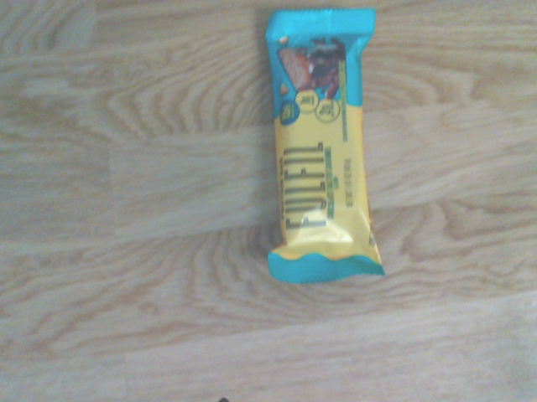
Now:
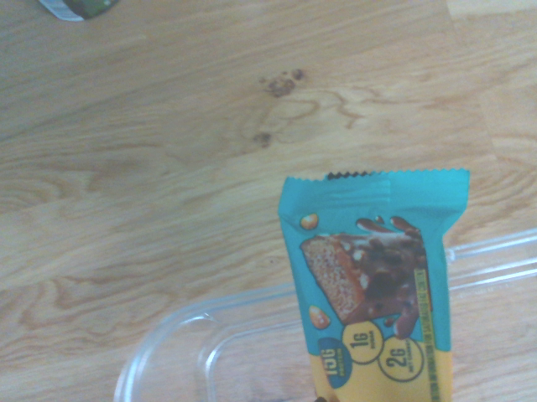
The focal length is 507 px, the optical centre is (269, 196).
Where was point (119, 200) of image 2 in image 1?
[509, 117]
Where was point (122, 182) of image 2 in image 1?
[511, 97]
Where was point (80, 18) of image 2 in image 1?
out of view
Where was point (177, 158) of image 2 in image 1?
out of view
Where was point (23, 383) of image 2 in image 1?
[407, 320]
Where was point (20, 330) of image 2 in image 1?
[399, 256]
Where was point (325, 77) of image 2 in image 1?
out of view
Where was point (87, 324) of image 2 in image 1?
[481, 256]
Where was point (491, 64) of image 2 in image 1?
out of view
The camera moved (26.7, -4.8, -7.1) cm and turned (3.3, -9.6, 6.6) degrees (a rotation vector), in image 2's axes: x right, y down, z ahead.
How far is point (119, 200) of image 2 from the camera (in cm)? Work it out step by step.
Same point in image 1: (509, 117)
Lens distortion: small
Corrected for the turn = (509, 117) rotated by (-3.3, 9.6, -6.6) degrees = (609, 106)
Disparity in x = 609 - 119 = 490 px
Pixels from centre = 609 - 269 = 340 px
Depth = (focal length * move right - pixels from centre * move ahead) / disparity = (507 * 26.7 - 340 * (-7.1)) / 490 = (13536.9 - (-2414)) / 490 = 15950.9 / 490 = 32.6 cm
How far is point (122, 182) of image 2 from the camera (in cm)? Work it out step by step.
Same point in image 1: (511, 97)
Lens distortion: small
Corrected for the turn = (511, 97) rotated by (-3.3, 9.6, -6.6) degrees = (608, 84)
Disparity in x = 608 - 122 = 486 px
Pixels from centre = 608 - 269 = 339 px
Depth = (focal length * move right - pixels from centre * move ahead) / disparity = (507 * 26.7 - 339 * (-7.1)) / 486 = (13536.9 - (-2406.9)) / 486 = 15943.8 / 486 = 32.8 cm
